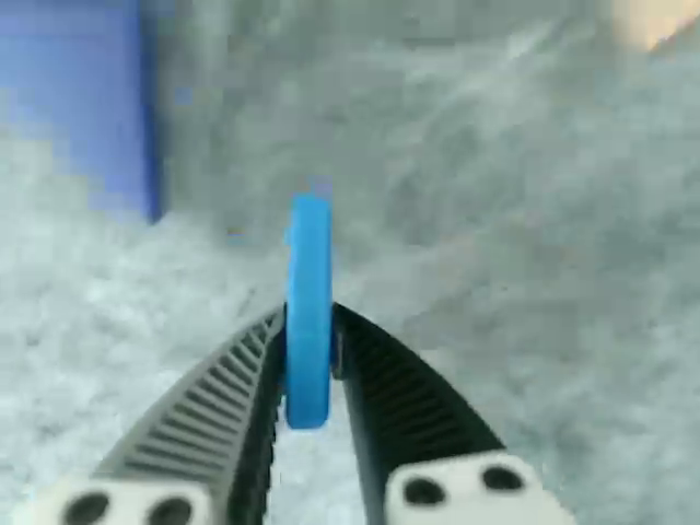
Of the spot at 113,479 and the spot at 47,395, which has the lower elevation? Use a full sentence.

The one that's lower is the spot at 47,395.

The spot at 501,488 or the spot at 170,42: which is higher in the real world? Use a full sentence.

The one that's higher is the spot at 501,488.

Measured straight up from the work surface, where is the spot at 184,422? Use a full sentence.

The spot at 184,422 is 0.057 m above the work surface.

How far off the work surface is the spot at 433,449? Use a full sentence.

Measured up from the work surface, the spot at 433,449 is at 0.062 m.

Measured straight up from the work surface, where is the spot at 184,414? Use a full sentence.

Measured up from the work surface, the spot at 184,414 is at 0.055 m.

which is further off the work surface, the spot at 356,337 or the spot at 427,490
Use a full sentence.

The one that's higher is the spot at 427,490.

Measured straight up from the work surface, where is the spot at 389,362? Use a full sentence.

Measured up from the work surface, the spot at 389,362 is at 0.037 m.

